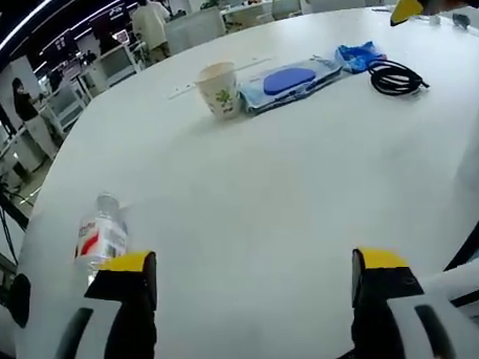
Question: To make the paper cup's bounding box enclose the blue packet @ column 360, row 55 as well, do you extend it on the left or right side?
A. right B. left
Answer: A

Question: Which direction would be a mistaken instruction for sliding from the blue lid over to the blue packet @ column 360, row 55 in this image, left or right?
A. left B. right
Answer: A

